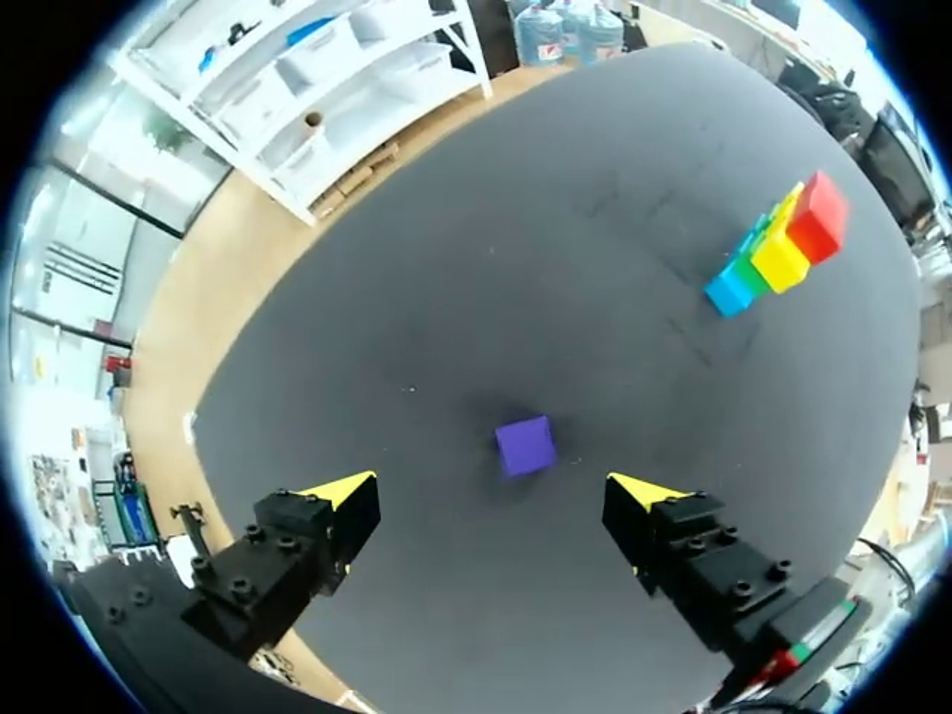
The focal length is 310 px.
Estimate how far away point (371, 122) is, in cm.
110.3
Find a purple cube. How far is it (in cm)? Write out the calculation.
Pixel: (525, 445)
Endpoints: (501, 453), (554, 440)
Size in pixels = √((554 − 501)² + (453 − 440)²) = 55 px
Physical size ≈ 3.2 cm
Depth = focal length × physical size / size in pixels = 310 × 3.2 / 55 = 18.0 cm
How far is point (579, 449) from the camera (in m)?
0.20
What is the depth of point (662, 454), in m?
0.19
